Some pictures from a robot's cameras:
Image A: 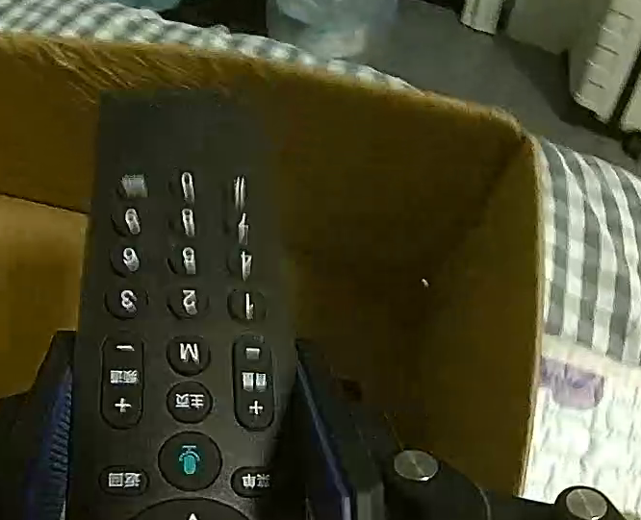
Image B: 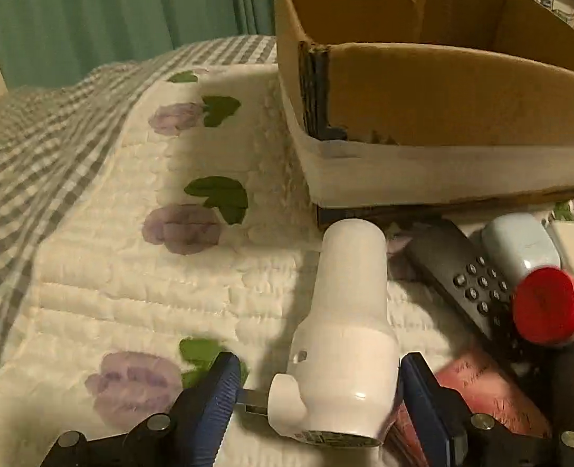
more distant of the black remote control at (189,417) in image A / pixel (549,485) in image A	Pixel (549,485) in image A.
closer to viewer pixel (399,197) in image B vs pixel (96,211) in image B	Pixel (399,197) in image B.
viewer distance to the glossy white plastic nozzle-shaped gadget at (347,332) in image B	10.3 cm.
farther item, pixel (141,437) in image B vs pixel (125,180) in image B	Pixel (125,180) in image B.
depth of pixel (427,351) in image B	13.5 cm.
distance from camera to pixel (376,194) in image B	14.4 cm.
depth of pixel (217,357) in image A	10.8 cm.
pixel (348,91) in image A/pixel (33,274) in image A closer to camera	Pixel (348,91) in image A.
